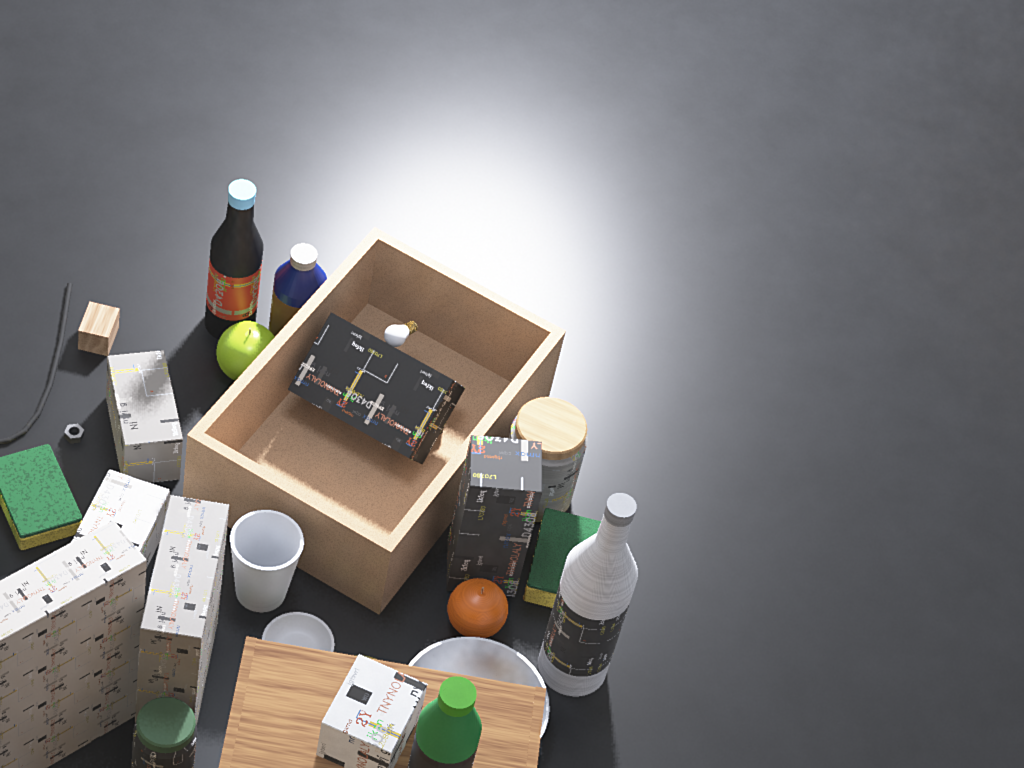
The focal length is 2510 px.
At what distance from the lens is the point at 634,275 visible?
3.104 meters

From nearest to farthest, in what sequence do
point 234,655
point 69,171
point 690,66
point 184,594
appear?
point 184,594, point 234,655, point 69,171, point 690,66

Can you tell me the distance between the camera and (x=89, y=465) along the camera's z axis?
9.201 ft

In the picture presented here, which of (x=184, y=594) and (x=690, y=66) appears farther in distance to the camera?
(x=690, y=66)

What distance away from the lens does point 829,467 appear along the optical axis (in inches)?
116.48

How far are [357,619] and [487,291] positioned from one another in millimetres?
422

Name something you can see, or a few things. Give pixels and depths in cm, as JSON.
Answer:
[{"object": "box", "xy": [144, 416], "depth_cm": 276.4}]

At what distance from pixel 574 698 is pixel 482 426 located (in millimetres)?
315

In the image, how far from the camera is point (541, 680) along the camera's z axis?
8.742ft

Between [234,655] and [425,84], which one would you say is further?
[425,84]

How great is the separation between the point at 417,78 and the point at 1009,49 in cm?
83.9

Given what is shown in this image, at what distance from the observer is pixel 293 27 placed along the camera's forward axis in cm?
329.0

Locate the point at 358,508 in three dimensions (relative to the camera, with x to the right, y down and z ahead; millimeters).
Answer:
(-172, 140, 2818)

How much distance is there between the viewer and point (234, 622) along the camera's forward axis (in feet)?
8.870

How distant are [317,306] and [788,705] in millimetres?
690

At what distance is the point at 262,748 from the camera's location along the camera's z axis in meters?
2.130

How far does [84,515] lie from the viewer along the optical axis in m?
2.762

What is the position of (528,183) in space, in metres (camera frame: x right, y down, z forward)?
(0.021, -0.254, 3.176)
